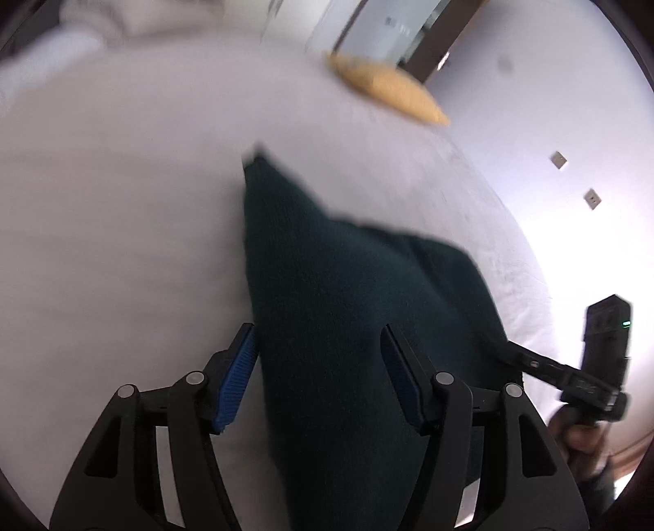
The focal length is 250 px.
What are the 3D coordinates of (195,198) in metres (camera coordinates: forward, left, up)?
(0.217, 0.123, 0.066)

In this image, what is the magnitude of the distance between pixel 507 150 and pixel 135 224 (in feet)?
6.657

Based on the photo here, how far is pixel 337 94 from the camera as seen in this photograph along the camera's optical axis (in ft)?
2.140

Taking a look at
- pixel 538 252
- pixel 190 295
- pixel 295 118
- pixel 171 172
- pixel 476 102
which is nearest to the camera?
pixel 190 295

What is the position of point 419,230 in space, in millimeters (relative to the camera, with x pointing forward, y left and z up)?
(335, -137, 50)

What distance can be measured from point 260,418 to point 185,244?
0.475ft

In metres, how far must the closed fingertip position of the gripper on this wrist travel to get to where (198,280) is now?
0.105

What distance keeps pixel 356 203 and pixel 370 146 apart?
0.734ft

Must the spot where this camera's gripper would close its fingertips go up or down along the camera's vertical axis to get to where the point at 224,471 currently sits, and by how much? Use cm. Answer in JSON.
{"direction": "down", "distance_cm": 8.7}

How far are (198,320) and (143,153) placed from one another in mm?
221

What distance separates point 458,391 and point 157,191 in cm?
27.4

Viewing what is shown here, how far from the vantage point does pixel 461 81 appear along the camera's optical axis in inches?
61.11

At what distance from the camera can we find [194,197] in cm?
21.7

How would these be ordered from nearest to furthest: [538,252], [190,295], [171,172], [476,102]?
[190,295] < [171,172] < [538,252] < [476,102]

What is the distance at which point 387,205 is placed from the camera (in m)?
0.340

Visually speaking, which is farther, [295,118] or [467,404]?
[295,118]

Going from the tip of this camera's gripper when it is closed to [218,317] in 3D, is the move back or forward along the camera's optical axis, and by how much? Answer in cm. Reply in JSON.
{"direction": "forward", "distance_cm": 3.4}

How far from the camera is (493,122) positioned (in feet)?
4.473

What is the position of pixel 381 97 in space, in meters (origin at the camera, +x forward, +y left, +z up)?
(0.638, -0.186, 0.525)

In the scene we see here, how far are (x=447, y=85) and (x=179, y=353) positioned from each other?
8.906 feet

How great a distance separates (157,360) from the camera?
0.129 metres

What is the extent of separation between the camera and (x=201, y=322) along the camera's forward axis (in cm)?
15.7

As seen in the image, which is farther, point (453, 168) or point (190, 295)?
point (453, 168)

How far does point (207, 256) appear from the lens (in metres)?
0.188

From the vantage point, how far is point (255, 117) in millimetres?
362

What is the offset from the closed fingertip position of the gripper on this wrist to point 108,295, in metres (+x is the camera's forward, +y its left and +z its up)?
(0.003, 0.155, 0.013)

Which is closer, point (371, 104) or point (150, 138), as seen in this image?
point (150, 138)
